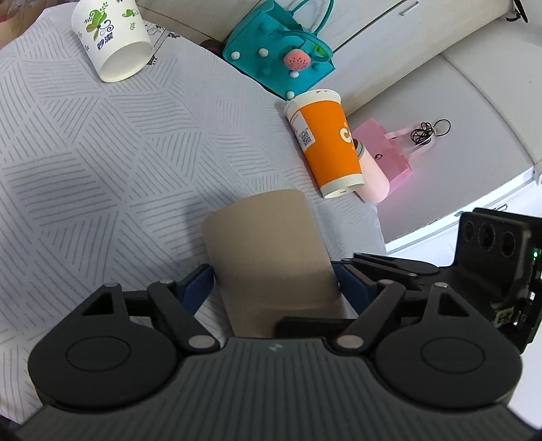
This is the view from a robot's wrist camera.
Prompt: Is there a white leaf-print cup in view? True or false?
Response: True.

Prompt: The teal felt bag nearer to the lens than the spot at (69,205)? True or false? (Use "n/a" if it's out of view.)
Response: False.

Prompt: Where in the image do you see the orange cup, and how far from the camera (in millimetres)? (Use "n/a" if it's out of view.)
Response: (326,148), 297 mm

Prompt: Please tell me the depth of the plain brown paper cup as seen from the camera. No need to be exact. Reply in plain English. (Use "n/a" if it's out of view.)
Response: The plain brown paper cup is at a depth of 131 mm.

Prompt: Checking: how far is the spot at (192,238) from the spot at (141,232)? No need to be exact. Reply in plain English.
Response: The distance from the spot at (192,238) to the spot at (141,232) is 38 mm.

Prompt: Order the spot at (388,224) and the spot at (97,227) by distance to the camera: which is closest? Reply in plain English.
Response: Checking the spot at (388,224) against the spot at (97,227), the one with less depth is the spot at (97,227).

